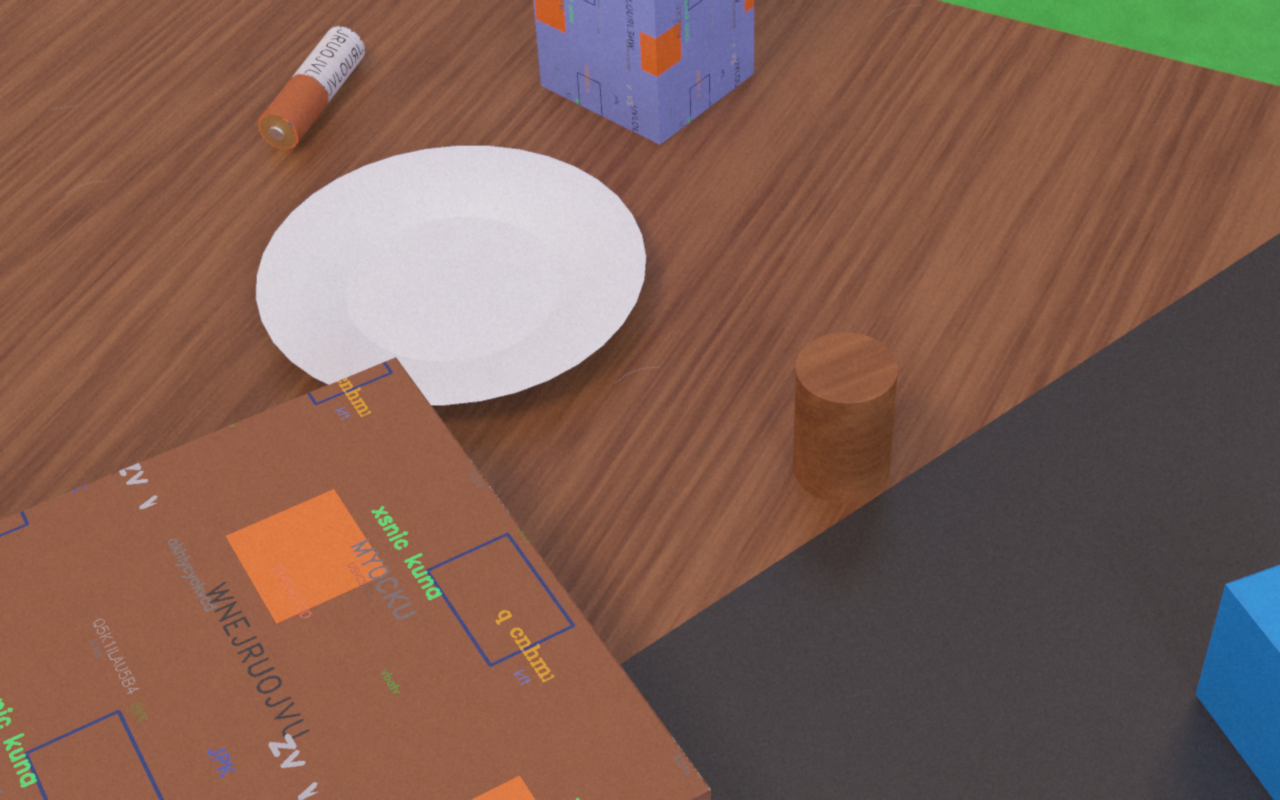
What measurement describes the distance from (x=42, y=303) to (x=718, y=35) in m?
0.29

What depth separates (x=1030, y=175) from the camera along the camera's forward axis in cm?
79.2

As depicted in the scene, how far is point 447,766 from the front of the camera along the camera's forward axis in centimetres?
53.9

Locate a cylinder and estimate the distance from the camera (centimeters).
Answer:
(844,416), 64.3 centimeters

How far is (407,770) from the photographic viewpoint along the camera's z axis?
0.54m

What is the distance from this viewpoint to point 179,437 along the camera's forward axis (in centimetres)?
70.7

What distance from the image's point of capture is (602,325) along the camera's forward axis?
2.363 ft

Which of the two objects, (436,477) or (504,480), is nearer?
(436,477)

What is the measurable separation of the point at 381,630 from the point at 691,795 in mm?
106

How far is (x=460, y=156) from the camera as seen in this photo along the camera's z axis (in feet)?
2.60

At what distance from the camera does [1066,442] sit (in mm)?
688

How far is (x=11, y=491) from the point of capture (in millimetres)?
692

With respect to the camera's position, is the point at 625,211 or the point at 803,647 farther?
the point at 625,211

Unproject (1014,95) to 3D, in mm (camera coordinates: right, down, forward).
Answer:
(157, -128, 830)

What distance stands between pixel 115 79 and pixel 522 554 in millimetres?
381

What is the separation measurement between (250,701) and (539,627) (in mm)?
84

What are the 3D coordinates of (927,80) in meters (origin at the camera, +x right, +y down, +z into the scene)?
(0.122, -0.136, 0.839)

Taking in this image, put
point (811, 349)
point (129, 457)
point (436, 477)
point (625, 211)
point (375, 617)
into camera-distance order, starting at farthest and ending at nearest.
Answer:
point (625, 211)
point (129, 457)
point (811, 349)
point (436, 477)
point (375, 617)
